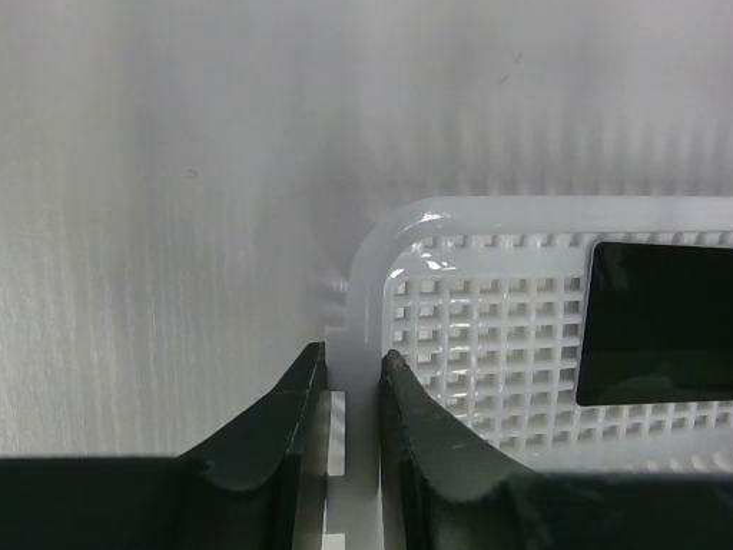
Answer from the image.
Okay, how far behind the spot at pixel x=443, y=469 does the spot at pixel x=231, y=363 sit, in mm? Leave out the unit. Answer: 81
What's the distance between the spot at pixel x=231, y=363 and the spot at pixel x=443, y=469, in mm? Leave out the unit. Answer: 94
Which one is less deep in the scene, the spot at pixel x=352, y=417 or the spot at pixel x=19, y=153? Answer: spot at pixel x=19, y=153
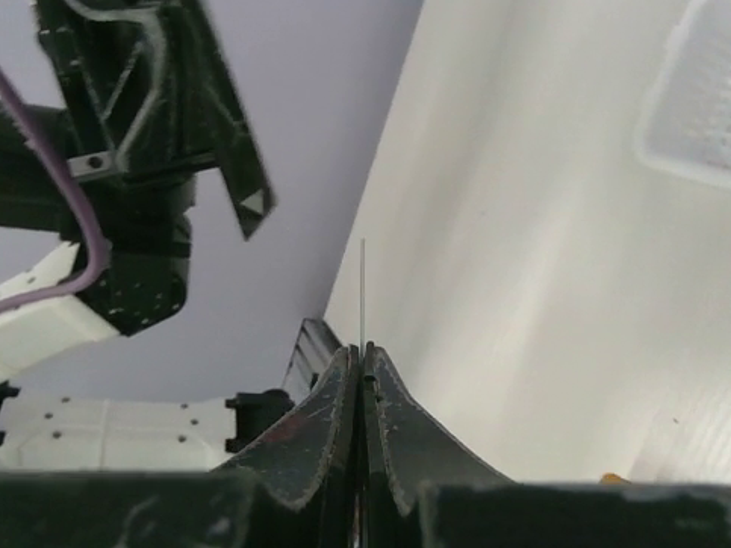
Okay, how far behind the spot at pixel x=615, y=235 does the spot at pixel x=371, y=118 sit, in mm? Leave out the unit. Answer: 466
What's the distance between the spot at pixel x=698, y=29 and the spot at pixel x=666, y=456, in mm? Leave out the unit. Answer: 232
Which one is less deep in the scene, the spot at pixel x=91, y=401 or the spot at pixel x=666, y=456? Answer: spot at pixel x=666, y=456
